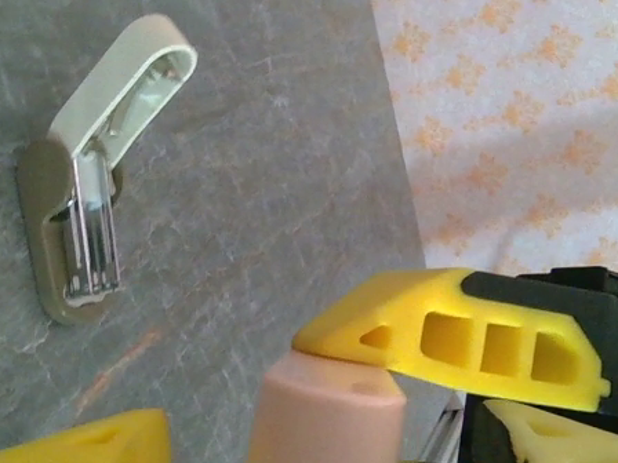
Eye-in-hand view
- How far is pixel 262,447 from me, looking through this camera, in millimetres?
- Approx. 85 millimetres.
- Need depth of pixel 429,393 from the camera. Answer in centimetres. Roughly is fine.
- Approx. 62 centimetres.
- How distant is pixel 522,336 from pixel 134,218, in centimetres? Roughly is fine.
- Approx. 18 centimetres.
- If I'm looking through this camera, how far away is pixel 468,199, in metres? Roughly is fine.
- Approx. 0.75 metres.
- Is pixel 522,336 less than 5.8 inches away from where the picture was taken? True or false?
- True.
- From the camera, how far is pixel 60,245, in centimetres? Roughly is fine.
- Approx. 19 centimetres.
